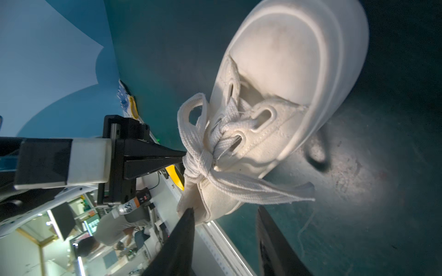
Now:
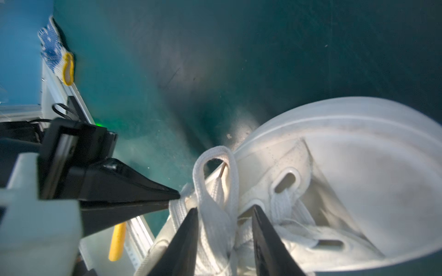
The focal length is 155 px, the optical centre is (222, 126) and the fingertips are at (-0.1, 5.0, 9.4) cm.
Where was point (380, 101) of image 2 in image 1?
out of view
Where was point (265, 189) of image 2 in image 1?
[224, 106]
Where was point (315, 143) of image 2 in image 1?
[233, 51]
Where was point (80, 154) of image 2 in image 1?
[124, 134]
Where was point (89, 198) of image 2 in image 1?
[129, 154]
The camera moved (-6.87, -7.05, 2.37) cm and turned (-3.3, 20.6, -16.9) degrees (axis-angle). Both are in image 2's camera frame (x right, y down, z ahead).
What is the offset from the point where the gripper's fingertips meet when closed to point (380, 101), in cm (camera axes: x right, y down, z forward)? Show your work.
Same point in image 1: out of view, so can't triangulate
Depth by eye ~ 9.4 cm
Right of the camera = (x - centre x) * depth / focal length = (380 - 222) * 9.4 / 155 = 9.6 cm
Down from the camera = (y - centre y) * depth / focal length = (101 - 126) * 9.4 / 155 = -1.5 cm
From the fingertips = (right, down, depth) - fingertips = (9.6, -1.5, 9.4) - (-0.1, 5.0, 9.4) = (9.7, -6.5, 0.0) cm
Between the fingers? no
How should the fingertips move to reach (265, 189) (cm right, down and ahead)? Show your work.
Same point in image 1: (224, 106)
Lens distortion: small
With the camera's turn undone = (224, 106) rotated by (3.3, -20.6, 16.9) degrees = (174, 88)
Shift in y = 88 - 189 = -101 px
Pixels from centre = 88 - 126 = -38 px
Depth = (focal length * move down - pixels from centre * move ahead) / shift = (155 * (-7.05) - (-38) * 2.37) / (-101) = (-1092.75 - (-90.06)) / (-101) = -1002.69 / (-101) = 9.9 cm
Right of the camera ~ 2.7 cm
Down from the camera ~ 3.8 cm
From the fingertips = (right, down, depth) - fingertips = (2.7, 3.8, 9.9) - (-0.1, 5.0, 9.4) = (2.8, -1.2, 0.5) cm
Between the fingers? maybe
